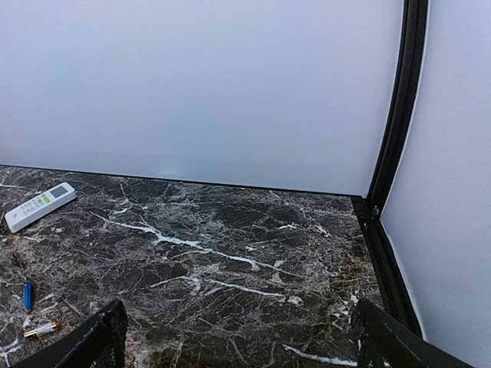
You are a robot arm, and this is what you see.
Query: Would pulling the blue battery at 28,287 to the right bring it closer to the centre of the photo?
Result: yes
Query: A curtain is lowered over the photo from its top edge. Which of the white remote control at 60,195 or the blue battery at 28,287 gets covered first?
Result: the white remote control
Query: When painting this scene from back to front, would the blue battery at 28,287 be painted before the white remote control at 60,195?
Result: no
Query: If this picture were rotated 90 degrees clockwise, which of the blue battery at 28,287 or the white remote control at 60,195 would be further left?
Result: the blue battery
